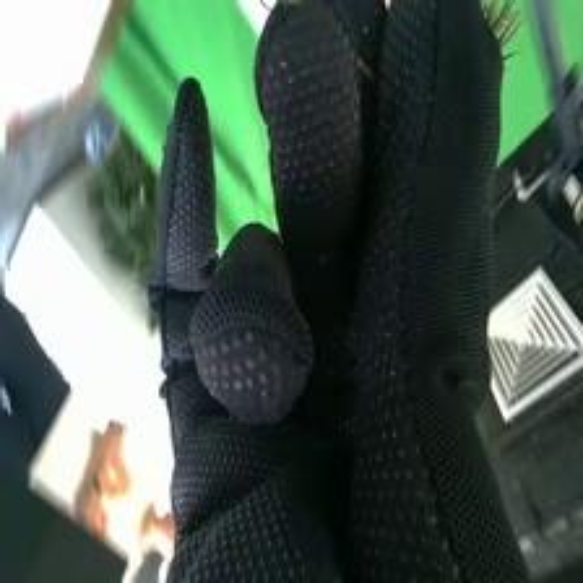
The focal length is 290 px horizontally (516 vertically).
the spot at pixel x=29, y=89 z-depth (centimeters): 28.8
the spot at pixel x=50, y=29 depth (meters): 0.279
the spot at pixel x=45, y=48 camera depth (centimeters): 28.5
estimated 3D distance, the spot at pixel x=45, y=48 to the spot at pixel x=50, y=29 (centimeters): 1.3
